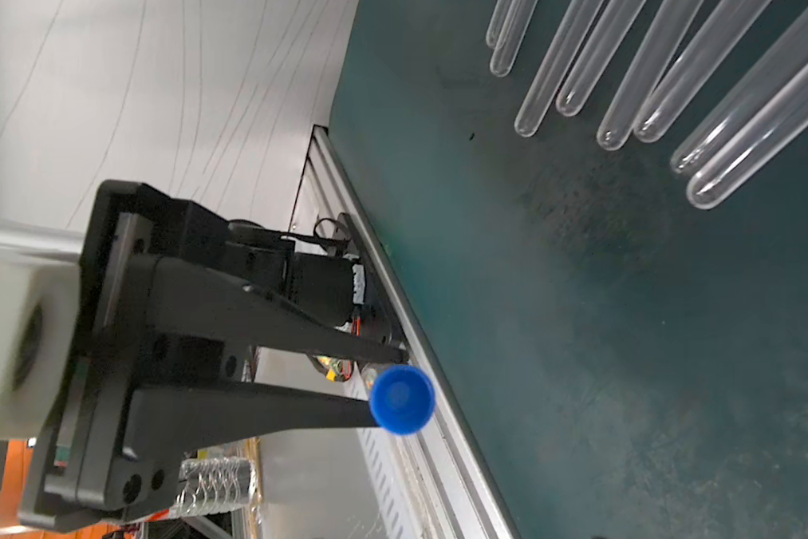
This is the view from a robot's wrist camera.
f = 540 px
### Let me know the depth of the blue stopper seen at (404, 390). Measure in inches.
6.8

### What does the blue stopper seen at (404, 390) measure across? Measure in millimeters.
20

